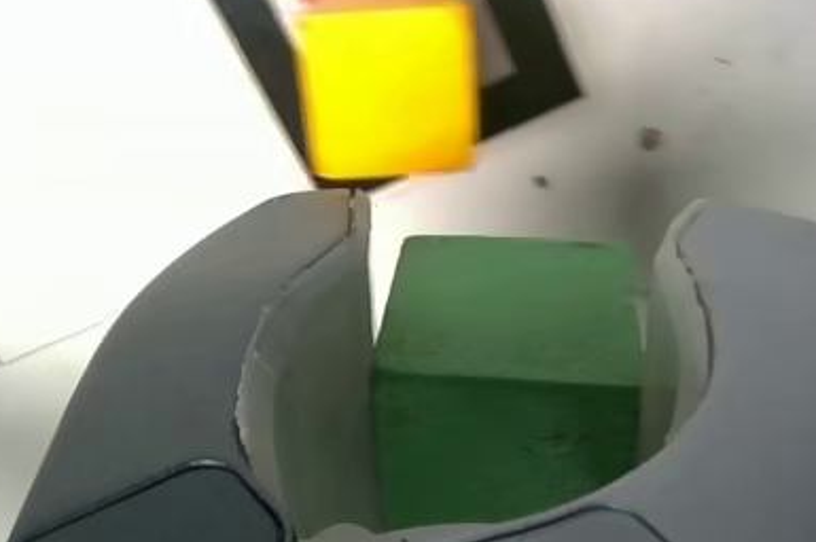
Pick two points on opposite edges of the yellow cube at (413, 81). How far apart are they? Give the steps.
Real span: about 4.2 cm
Opposite edges: (301, 92), (476, 76)
Span in the image = sqrt((476 - 301)^2 + (92 - 76)^2) = 176 px
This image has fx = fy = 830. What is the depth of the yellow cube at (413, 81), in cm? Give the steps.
Distance from the camera = focal length * real span / span in the image = 830 * 4.2 / 176 = 19.8 cm
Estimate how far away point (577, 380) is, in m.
0.11
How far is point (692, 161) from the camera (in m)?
0.28
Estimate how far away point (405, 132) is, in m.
0.20
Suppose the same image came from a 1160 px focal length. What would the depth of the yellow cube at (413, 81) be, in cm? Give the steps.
Distance from the camera = focal length * real span / span in the image = 1160 * 4.2 / 176 = 27.7 cm
